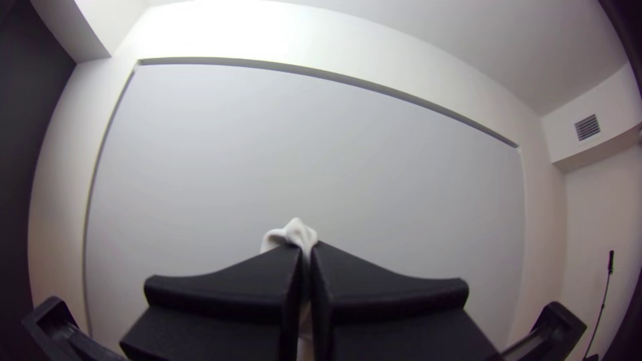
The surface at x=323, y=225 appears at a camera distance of 25.1 inches.
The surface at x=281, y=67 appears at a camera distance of 29.0 inches.
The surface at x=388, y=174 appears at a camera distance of 27.3 inches.
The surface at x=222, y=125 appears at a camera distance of 26.7 inches.
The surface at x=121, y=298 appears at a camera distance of 19.7 inches.
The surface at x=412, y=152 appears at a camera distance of 28.6 inches.
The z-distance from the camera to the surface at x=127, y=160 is 24.0 inches.
